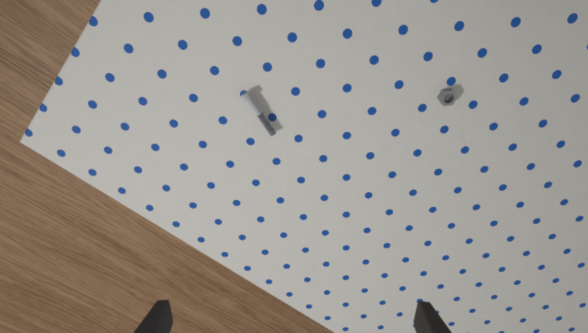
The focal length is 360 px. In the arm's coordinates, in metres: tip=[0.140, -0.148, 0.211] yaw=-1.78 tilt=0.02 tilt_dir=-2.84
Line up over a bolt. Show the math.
Bolt: pixel (258, 112)
Going straight down, the gripper lands at: (291, 97)
Gap right in the picture ≈ -0.035 m
Gap up in the picture ≈ -0.013 m
Picture right, in the arm's axes = (cos(yaw), sin(yaw)) = (cos(-1.78), sin(-1.78)) = (-0.208, -0.978)
Picture up, in the arm's axes = (-sin(yaw), cos(yaw)) = (0.978, -0.208)
Move = gap right * picture right + gap up * picture up = -0.035 * (-0.208, -0.978) + (-0.013) * (0.978, -0.208) = (-0.005, 0.037) m
Target = tip + move = (0.140, -0.148) + (-0.005, 0.037) = (0.135, -0.111) m
Length of the move = sqrt((-0.005)^2 + 0.037^2) = 0.037 m
Lined up to begin with (within 0.02 m)? 0.037 >= 0.02, so no
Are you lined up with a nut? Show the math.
Nut: pixel (450, 100)
Going straight down, the gripper lands at: (291, 97)
Gap right in the picture ≈ 0.169 m
Gap up in the picture ≈ 0.000 m
Picture right, in the arm's axes = (cos(yaw), sin(yaw)) = (cos(-1.78), sin(-1.78)) = (-0.208, -0.978)
Picture up, in the arm's axes = (-sin(yaw), cos(yaw)) = (0.978, -0.208)
Move = gap right * picture right + gap up * picture up = 0.169 * (-0.208, -0.978) + 0.000 * (0.978, -0.208) = (-0.035, -0.165) m
Target = tip + move = (0.140, -0.148) + (-0.035, -0.165) = (0.105, -0.313) m
Length of the move = sqrt((-0.035)^2 + (-0.165)^2) = 0.169 m
Lined up (within 0.02 m)? 0.169 >= 0.02, so no
